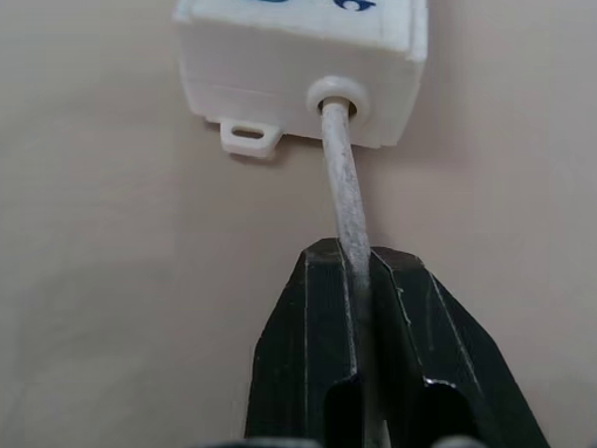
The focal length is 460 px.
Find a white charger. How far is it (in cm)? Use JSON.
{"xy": [292, 20], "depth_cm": 10.9}
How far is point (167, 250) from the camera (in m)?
0.12
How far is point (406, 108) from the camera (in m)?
0.12
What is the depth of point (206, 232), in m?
0.12
